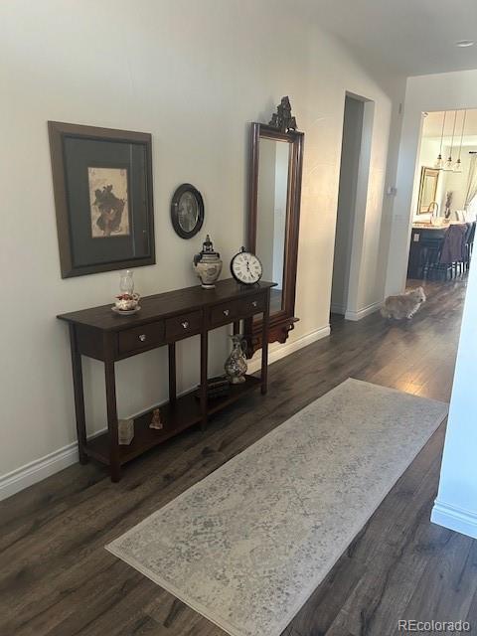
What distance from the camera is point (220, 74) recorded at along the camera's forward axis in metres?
2.96

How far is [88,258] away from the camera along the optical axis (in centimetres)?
240

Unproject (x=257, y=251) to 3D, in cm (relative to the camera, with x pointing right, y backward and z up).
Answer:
(15, -357, 50)

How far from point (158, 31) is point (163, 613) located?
107 inches

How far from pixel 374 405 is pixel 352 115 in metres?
3.29

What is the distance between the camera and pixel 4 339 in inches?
83.6

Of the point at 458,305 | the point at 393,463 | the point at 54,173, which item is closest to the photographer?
the point at 54,173

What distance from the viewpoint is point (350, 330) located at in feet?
16.5

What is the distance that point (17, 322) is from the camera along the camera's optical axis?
2.16m

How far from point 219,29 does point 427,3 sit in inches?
60.7

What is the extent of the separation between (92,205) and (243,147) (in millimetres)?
1329

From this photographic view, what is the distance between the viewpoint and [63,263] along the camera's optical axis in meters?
2.29

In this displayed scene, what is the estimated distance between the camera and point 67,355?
241cm

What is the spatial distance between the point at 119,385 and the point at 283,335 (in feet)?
5.53

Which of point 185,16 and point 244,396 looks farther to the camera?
point 244,396

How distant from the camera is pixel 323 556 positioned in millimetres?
1925

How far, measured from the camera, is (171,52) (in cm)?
261

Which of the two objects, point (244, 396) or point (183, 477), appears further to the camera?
point (244, 396)

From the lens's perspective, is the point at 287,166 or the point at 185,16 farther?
the point at 287,166

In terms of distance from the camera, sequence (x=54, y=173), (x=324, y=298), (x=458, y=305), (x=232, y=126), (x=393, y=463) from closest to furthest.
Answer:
(x=54, y=173) → (x=393, y=463) → (x=232, y=126) → (x=324, y=298) → (x=458, y=305)

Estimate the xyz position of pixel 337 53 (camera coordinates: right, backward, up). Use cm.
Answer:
(85, -405, 228)

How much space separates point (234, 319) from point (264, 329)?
442 millimetres

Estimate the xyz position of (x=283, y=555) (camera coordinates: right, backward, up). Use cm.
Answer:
(19, -193, -97)
